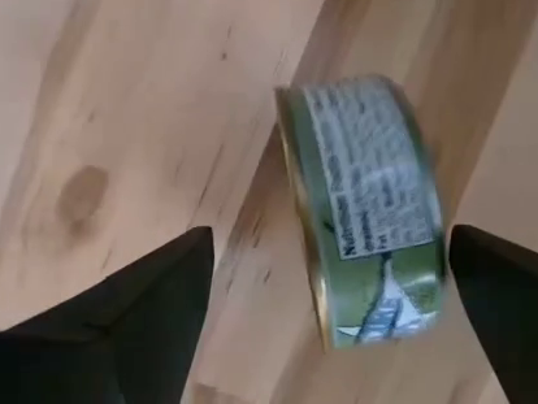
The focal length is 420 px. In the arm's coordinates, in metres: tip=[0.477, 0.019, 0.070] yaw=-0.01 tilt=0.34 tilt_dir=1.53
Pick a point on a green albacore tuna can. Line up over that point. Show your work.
Green albacore tuna can: at (355, 151)
Spot straight below the gripper: (338, 241)
Gap right in the image: about 0.003 m
Gap up in the image: about 0.023 m
Image right, in the arm's axes = (cos(yaw), sin(yaw)) = (cos(-0.01), sin(-0.01)) = (1.000, -0.010)
Image up, in the arm's axes = (-sin(yaw), cos(yaw)) = (0.010, 1.000)
Move = gap right * image right + gap up * image up = 0.003 * (1.000, -0.010) + 0.023 * (0.010, 1.000) = (0.003, 0.023) m
Goal = tip + move = (0.477, 0.019) + (0.003, 0.023) = (0.480, 0.042) m
Length of the move = sqrt(0.003^2 + 0.023^2) = 0.023 m
Lined up before moving (within 0.02 m)? 0.023 >= 0.02, so no
